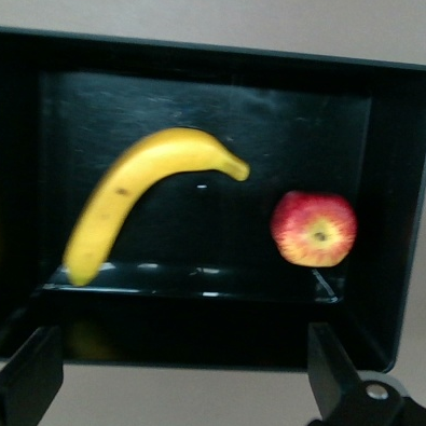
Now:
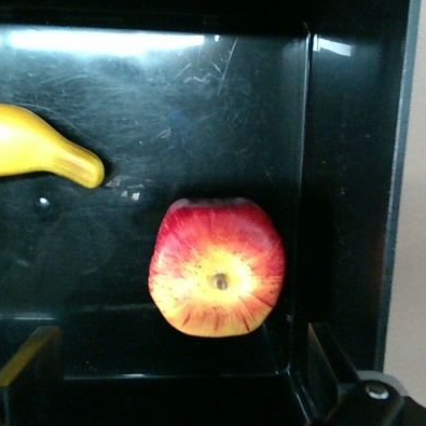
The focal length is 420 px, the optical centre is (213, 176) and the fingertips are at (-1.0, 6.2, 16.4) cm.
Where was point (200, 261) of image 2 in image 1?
[311, 224]
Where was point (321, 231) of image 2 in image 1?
[374, 213]
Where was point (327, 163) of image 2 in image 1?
[380, 174]
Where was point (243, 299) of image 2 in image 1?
[333, 246]
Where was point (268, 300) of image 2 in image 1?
[346, 248]
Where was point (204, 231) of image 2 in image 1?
[315, 208]
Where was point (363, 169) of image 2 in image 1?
[404, 181]
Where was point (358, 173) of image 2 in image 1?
[400, 182]
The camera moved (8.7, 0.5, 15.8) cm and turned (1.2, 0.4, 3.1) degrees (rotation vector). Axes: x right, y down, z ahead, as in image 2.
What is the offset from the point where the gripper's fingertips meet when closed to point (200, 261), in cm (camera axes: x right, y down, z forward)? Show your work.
Same point in image 1: (311, 224)
Lens distortion: small
Without the rotation = (311, 224) rotated by (-1.2, -0.4, -3.1) degrees = (311, 228)
Disparity in x = 311 - 200 = 111 px
Pixels from centre = 311 - 213 = 98 px
Depth = (focal length * move right - pixels from centre * move ahead) / disparity = (420 * 8.7 - 98 * 15.8) / 111 = (3654 - 1548.4) / 111 = 2105.6 / 111 = 19.0 cm
Right of the camera = (x - centre x) * depth / focal length = (200 - 213) * 19.0 / 420 = -0.6 cm
Down from the camera = (y - centre y) * depth / focal length = (261 - 176) * 19.0 / 420 = 3.8 cm
From the fingertips = (right, down, depth) - fingertips = (-0.6, 3.8, 19.0) - (-1.0, 6.2, 16.4) = (0.4, -2.4, 2.6) cm
Would the fingertips close on that exact spot? no
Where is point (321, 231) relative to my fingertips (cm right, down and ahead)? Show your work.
Same point in image 1: (374, 213)
Lens distortion: small
Without the rotation = (374, 213) rotated by (-1.2, -0.4, -3.1) degrees = (373, 213)
Disparity in x = 373 - 321 = 52 px
Pixels from centre = 373 - 213 = 160 px
Depth = (focal length * move right - pixels from centre * move ahead) / disparity = (420 * 8.7 - 160 * 15.8) / 52 = (3654 - 2528) / 52 = 1126 / 52 = 21.7 cm
Right of the camera = (x - centre x) * depth / focal length = (321 - 213) * 21.7 / 420 = 5.6 cm
Down from the camera = (y - centre y) * depth / focal length = (231 - 176) * 21.7 / 420 = 2.8 cm
From the fingertips = (right, down, depth) - fingertips = (5.6, 2.8, 21.7) - (-1.0, 6.2, 16.4) = (6.6, -3.4, 5.3) cm
Would the fingertips close on that exact spot? no
